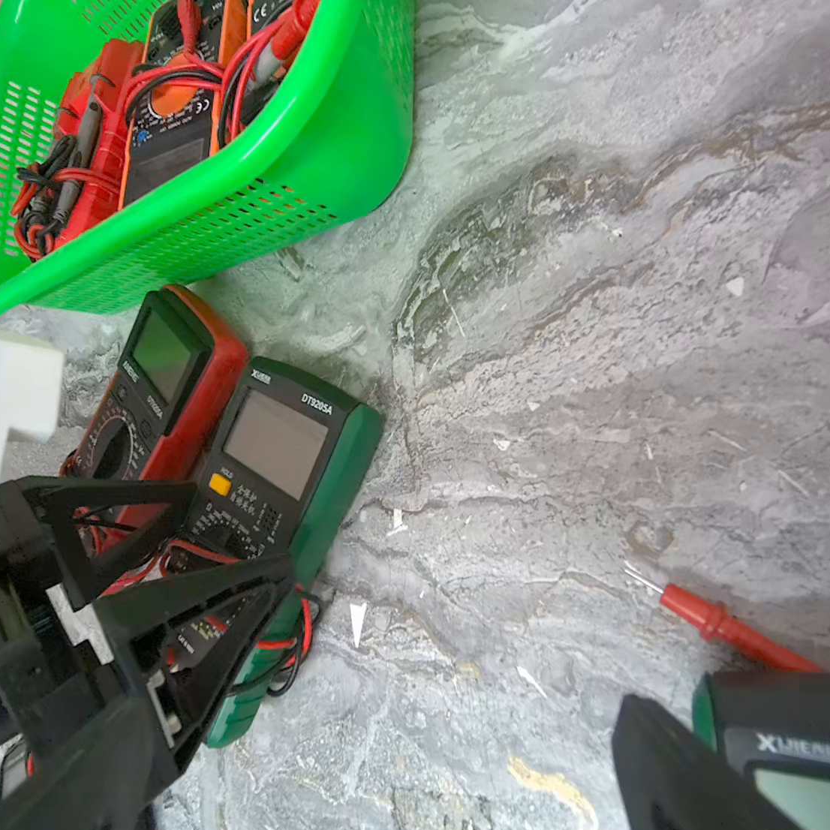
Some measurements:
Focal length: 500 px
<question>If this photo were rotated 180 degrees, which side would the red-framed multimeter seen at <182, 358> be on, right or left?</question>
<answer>right</answer>
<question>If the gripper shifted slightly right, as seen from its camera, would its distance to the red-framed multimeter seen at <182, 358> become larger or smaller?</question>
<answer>larger</answer>
